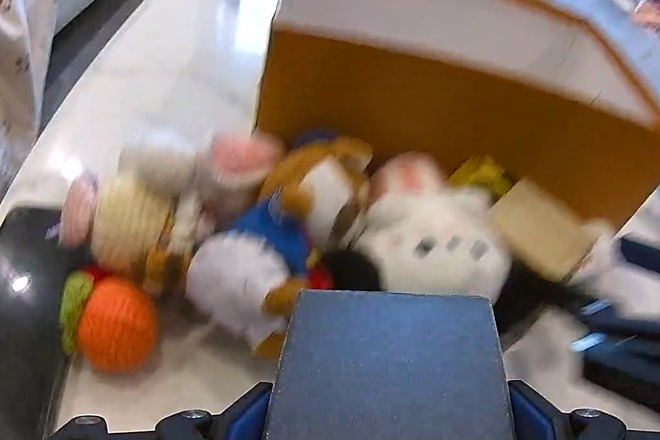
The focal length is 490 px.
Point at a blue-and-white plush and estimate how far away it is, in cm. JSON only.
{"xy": [254, 258], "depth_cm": 19.7}
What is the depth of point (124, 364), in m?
0.19
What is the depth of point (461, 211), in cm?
25.4
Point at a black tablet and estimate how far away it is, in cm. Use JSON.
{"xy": [1, 322], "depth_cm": 19.8}
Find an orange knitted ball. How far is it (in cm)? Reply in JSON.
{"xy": [116, 322], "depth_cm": 19.0}
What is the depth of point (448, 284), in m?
0.23
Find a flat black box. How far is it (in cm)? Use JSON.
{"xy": [390, 381], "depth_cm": 11.3}
